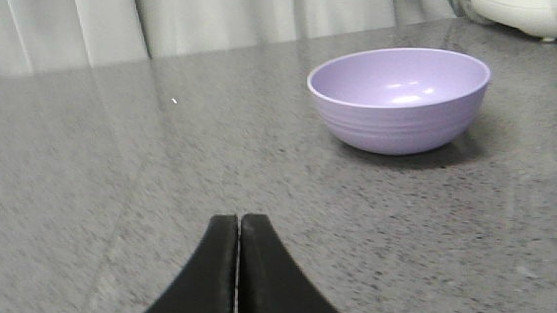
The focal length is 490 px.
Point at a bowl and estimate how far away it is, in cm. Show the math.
Pixel: (377, 115)
Edge pixels: (314, 101), (481, 101)
Span in the image = 481 - 314 = 167 px
Real span ≈ 11.8 cm
Distance = focal length × real span / span in the image = 490 × 11.8 / 167 = 34.6 cm
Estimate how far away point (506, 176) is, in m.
0.340
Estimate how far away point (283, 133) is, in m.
0.443
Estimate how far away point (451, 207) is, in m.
0.316
